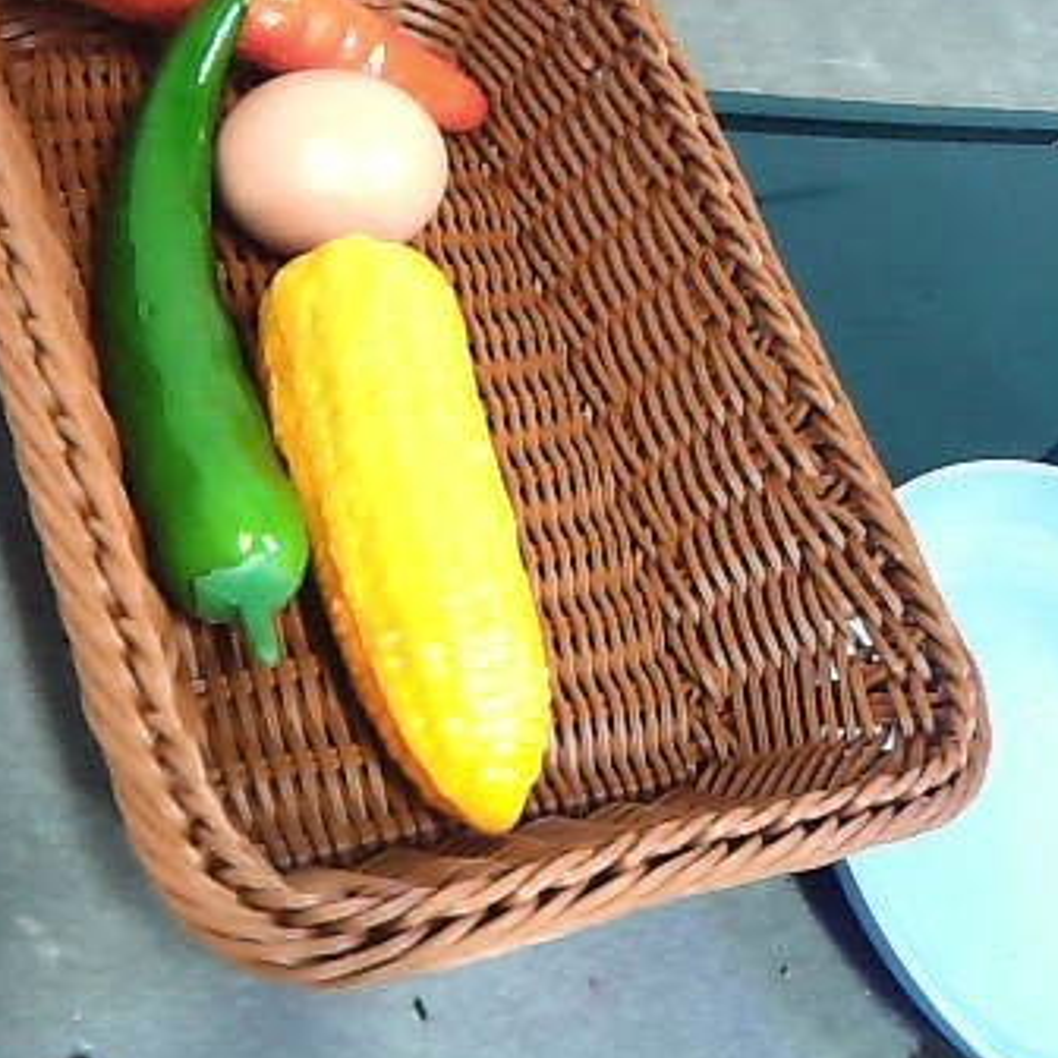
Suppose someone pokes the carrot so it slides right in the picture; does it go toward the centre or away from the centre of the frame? toward the centre
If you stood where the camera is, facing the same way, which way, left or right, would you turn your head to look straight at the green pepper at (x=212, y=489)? left
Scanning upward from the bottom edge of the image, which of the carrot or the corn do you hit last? the carrot
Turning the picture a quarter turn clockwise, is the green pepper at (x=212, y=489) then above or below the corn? above
